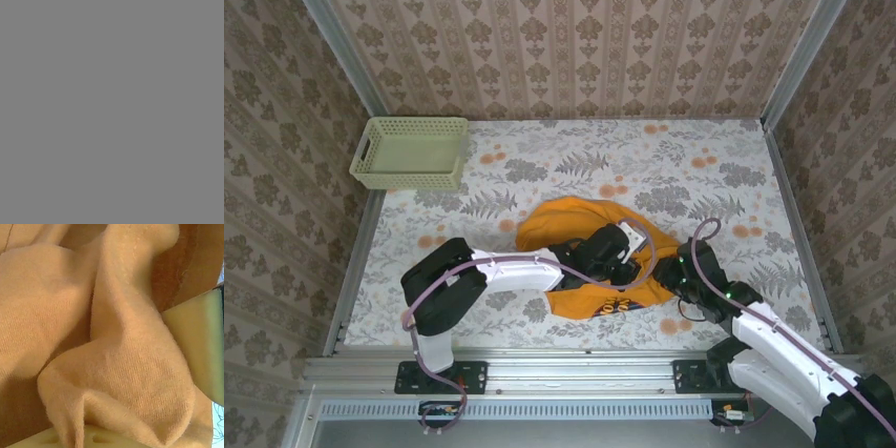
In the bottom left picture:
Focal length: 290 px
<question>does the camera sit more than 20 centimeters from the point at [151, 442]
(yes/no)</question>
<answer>no</answer>
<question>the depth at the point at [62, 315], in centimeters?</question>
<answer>9.8 centimeters</answer>
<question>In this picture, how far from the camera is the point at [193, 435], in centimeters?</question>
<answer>15.0 centimeters</answer>
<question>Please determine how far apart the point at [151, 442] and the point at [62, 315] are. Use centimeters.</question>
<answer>4.8 centimeters</answer>
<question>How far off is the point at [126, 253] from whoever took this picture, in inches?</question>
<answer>3.8 inches</answer>
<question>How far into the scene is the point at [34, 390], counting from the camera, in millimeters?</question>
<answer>97 millimeters</answer>
